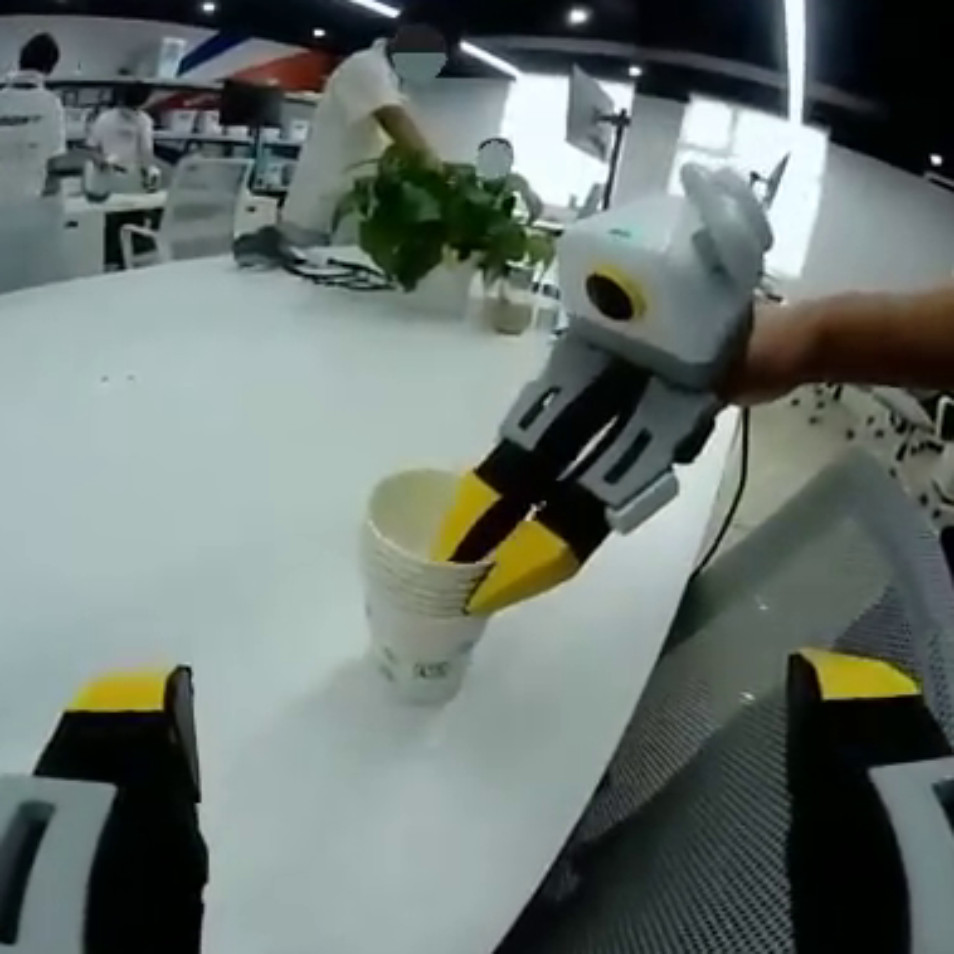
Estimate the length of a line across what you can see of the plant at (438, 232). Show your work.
Real size: about 23.7 cm
Endpoints: (391, 277), (491, 184)
Apparent size = sqrt((491 - 391)^2 + (277 - 184)^2) = 137 px
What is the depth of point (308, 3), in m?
4.132
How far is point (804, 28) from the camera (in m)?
2.236
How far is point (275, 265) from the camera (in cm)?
111.7
